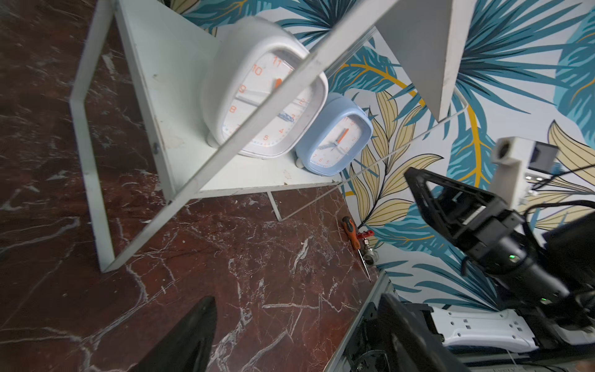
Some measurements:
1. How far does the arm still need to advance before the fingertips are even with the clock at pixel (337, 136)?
7.5 in
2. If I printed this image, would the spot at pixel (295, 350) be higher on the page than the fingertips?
no
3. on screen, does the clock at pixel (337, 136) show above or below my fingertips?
above
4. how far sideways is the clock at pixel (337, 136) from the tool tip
2.0 in right
